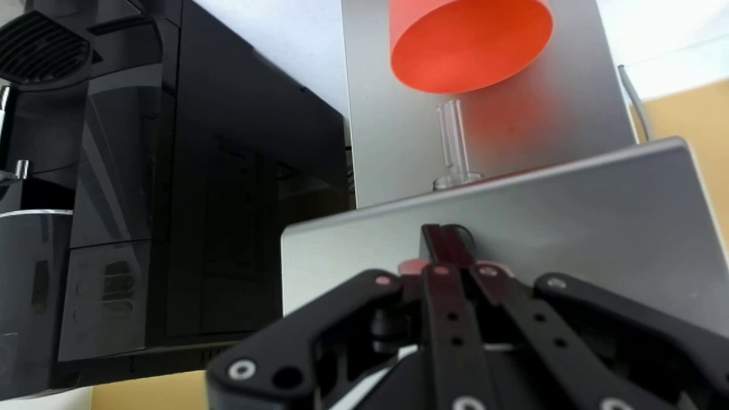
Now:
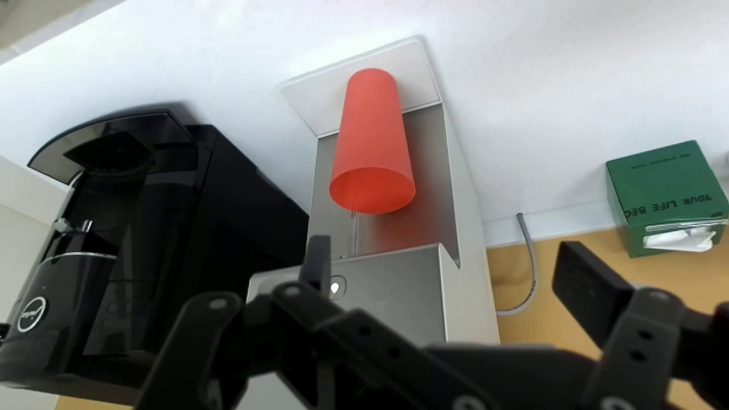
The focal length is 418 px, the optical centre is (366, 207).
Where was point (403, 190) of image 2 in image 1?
[528, 36]
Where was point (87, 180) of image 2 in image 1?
[19, 99]
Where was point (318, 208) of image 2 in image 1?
[359, 98]
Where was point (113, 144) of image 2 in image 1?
[27, 36]
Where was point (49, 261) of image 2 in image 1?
out of view
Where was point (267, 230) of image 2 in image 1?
[284, 136]
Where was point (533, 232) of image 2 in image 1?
[642, 90]
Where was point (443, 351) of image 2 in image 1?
on the gripper
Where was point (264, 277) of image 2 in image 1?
[304, 232]
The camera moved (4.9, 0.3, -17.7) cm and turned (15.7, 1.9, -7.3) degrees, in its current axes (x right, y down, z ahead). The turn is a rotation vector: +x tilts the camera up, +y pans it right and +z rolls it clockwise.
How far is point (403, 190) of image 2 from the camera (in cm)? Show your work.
Same point in image 1: (528, 36)
Lens distortion: small
Corrected for the turn = (528, 36) rotated by (-15.7, -1.9, 7.3) degrees = (515, 179)
Parallax in x = 515 − 403 = 112 px
Pixels from centre = 515 − 366 = 149 px
Depth = (focal length × move right − pixels from centre × move ahead) / parallax = (418 × 4.9 − 149 × (-17.7)) / 112 = (2048.2 − (-2637.3)) / 112 = 4685.5 / 112 = 41.8 cm
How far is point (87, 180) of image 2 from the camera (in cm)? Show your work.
Same point in image 1: (19, 99)
Lens distortion: small
Corrected for the turn = (19, 99) rotated by (-15.7, -1.9, 7.3) degrees = (21, 171)
Parallax in x = 21 − 87 = -66 px
Pixels from centre = 21 − 366 = -345 px
Depth = (focal length × move right − pixels from centre × move ahead) / parallax = (418 × 4.9 − (-345) × (-17.7)) / (-66) = (2048.2 − 6106.5) / (-66) = -4058.3 / (-66) = 61.5 cm
